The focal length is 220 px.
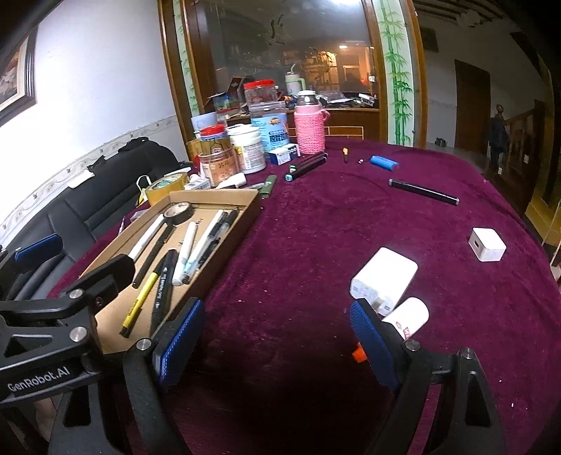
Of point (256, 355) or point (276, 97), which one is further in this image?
point (276, 97)

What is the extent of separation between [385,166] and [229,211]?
14.20 inches

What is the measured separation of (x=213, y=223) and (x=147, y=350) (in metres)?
0.269

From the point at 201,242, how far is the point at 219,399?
0.673 ft

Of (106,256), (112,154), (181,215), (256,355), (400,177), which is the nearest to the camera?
(256,355)

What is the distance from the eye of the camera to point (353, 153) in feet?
1.761

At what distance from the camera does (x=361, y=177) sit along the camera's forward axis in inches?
16.10

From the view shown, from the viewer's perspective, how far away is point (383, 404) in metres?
0.108

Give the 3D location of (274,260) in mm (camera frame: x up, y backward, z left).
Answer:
(-22, -249, 3)

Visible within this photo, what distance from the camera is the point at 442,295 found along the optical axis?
0.553 feet

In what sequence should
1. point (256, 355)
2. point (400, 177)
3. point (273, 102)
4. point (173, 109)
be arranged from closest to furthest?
point (256, 355) → point (400, 177) → point (273, 102) → point (173, 109)

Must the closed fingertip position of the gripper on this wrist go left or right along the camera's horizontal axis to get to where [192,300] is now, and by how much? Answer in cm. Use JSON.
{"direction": "left", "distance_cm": 4.6}

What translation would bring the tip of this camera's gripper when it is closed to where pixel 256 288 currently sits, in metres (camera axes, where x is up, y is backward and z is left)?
(-0.012, -0.090, 0.023)

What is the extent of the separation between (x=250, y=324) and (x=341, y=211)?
0.213m

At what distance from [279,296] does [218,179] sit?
1.043 feet

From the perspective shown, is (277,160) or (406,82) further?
(406,82)

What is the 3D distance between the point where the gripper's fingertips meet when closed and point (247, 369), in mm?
75

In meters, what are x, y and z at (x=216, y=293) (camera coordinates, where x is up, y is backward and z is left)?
(-0.056, -0.220, 0.065)

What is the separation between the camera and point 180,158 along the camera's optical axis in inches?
63.88

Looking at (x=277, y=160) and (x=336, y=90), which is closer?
(x=277, y=160)

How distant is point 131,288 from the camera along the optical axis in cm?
23.4

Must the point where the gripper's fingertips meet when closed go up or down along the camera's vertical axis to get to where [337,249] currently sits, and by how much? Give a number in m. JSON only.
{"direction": "up", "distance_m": 0.027}

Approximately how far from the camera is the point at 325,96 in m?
1.061

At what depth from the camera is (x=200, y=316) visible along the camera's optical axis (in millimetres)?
101

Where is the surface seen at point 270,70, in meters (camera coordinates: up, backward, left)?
(1.161, -1.123, 0.045)

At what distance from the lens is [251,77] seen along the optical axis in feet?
3.917

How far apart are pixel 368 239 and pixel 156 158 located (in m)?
1.514
